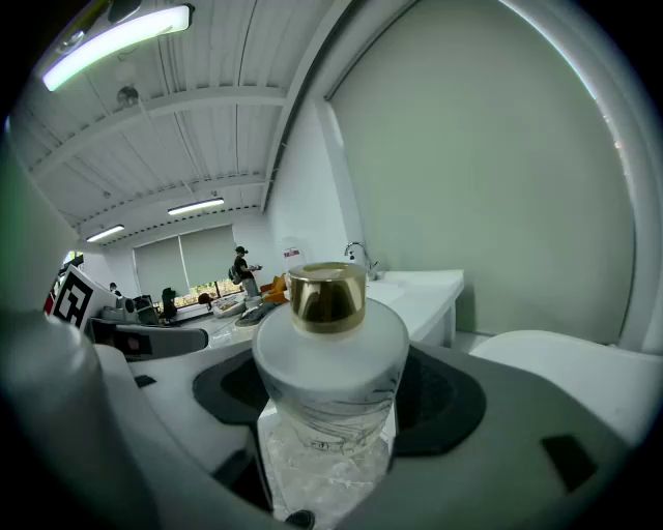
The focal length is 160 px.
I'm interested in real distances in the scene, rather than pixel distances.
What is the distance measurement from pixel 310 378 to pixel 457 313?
0.976 meters

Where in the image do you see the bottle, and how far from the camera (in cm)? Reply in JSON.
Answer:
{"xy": [329, 357], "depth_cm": 7.4}

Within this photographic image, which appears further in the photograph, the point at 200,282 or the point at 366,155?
the point at 200,282

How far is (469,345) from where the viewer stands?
0.594 metres

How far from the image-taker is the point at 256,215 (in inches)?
177.36

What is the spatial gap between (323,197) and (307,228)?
1.895ft

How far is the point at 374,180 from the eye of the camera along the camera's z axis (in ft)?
3.412

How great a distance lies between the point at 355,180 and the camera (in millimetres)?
1207

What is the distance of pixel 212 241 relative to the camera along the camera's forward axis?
399.1cm

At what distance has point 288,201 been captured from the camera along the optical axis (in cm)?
233.8

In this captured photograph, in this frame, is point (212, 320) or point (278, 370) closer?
point (278, 370)

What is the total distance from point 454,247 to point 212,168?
357.4 cm

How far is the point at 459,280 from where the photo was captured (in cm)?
56.0

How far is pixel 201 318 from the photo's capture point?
3.405 m

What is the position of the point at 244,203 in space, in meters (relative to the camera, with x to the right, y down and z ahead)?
(-2.566, -1.796, 4.087)

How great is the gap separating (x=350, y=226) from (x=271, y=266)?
3975 millimetres

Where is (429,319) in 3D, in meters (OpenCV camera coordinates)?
(0.272, 0.154, 0.386)

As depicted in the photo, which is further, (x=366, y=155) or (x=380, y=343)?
(x=366, y=155)
